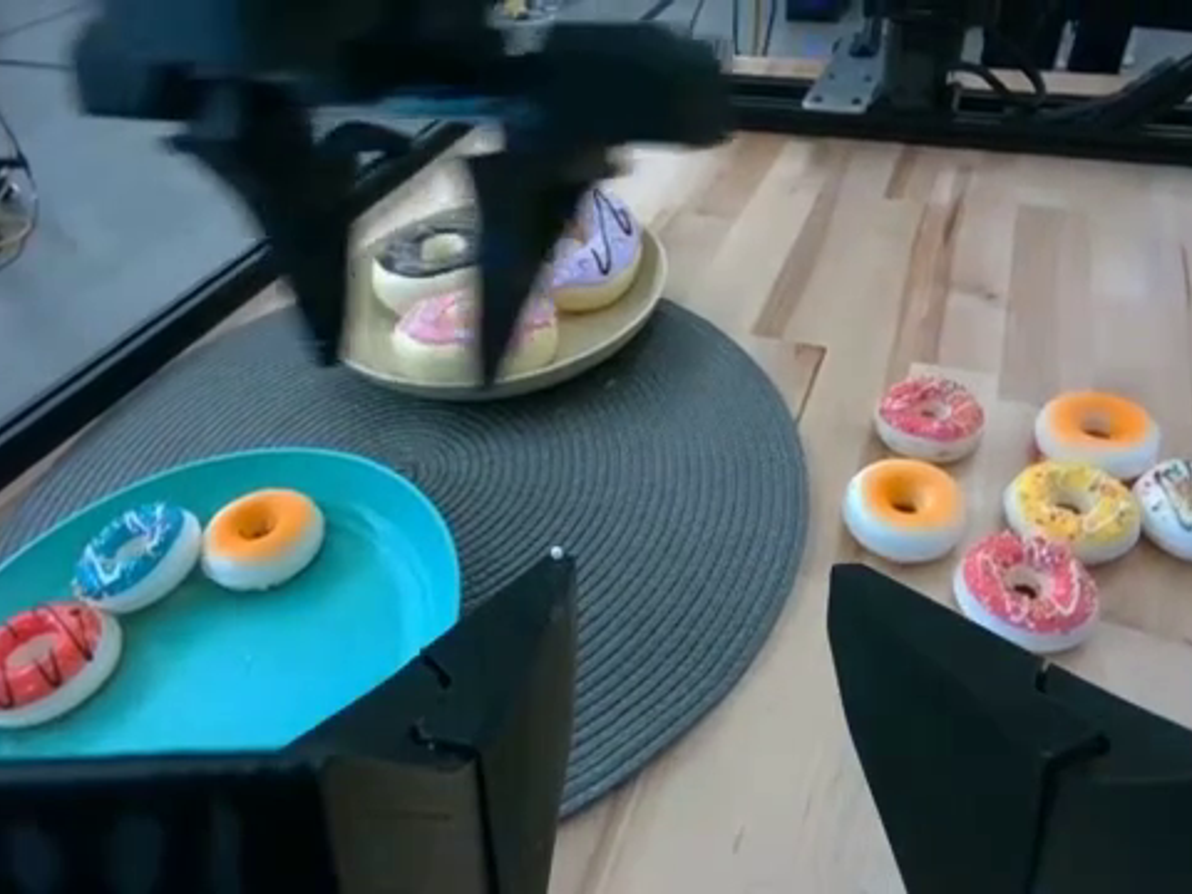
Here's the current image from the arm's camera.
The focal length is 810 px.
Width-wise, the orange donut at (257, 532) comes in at 0.05 m.
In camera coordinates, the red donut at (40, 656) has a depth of 0.29 m.
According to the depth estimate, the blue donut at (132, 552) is 0.32 m from the camera.
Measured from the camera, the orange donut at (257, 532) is 0.34 m away.
